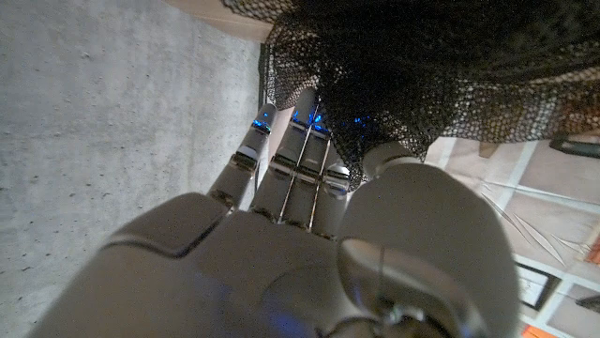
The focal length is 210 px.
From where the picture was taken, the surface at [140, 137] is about 51.3 cm away.
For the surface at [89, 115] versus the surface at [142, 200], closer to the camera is the surface at [89, 115].
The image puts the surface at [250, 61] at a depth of 78.5 cm.
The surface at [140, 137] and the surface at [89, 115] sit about 10.3 cm from each other.
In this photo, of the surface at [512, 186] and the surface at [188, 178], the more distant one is the surface at [188, 178].
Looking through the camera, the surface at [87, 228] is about 47.0 cm away.
